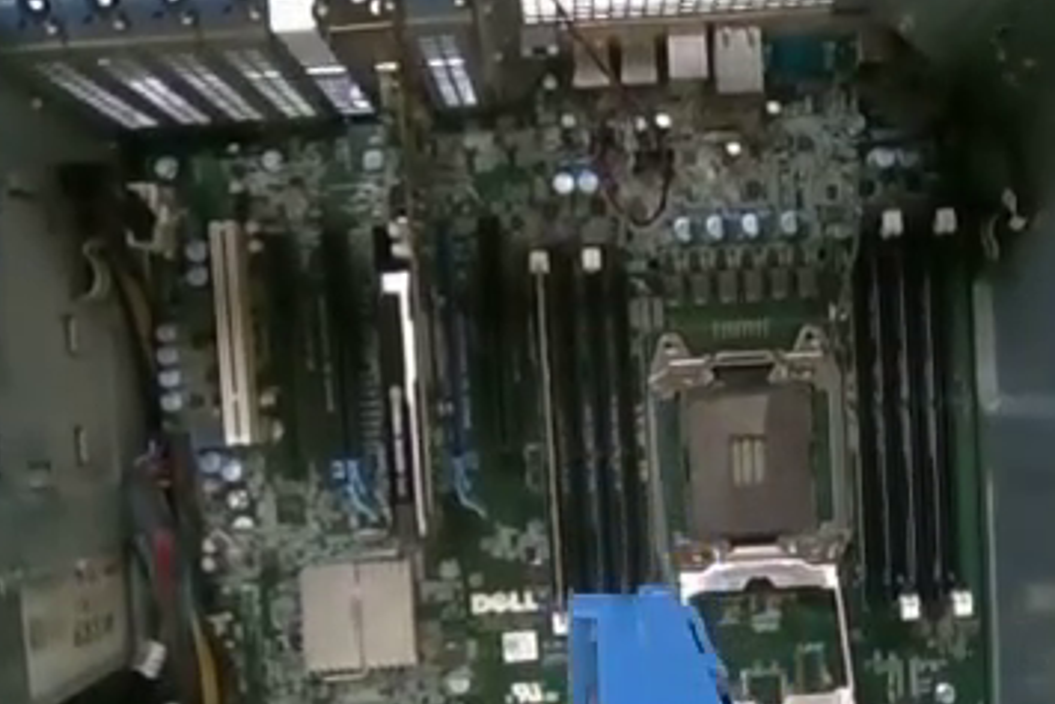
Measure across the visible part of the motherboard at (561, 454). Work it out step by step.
Actual size ≈ 31.3 cm
Edge pixels: (190, 476), (973, 431)
Size in the image = sqrt((973 - 190)^2 + (476 - 431)^2) = 784 px
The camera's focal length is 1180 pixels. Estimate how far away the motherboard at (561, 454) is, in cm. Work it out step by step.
Distance from the camera = focal length * actual size / size in the image = 1180 * 31.3 / 784 = 47.1 cm
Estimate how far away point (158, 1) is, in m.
0.344
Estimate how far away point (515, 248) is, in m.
0.464
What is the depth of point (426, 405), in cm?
40.4
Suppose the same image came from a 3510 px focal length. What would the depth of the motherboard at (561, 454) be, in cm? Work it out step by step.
Distance from the camera = focal length * actual size / size in the image = 3510 * 31.3 / 784 = 140.1 cm
